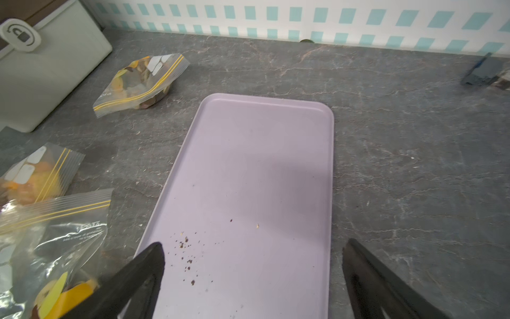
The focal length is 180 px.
### Placing a thin print of this photo face up on a lightbox and looking down, which side would the ziploc bag at [139, 85] appear on: left or right?
Left.

### Swinging the camera left or right: which one points it more away from the ziploc bag at [139, 85]?
Right.

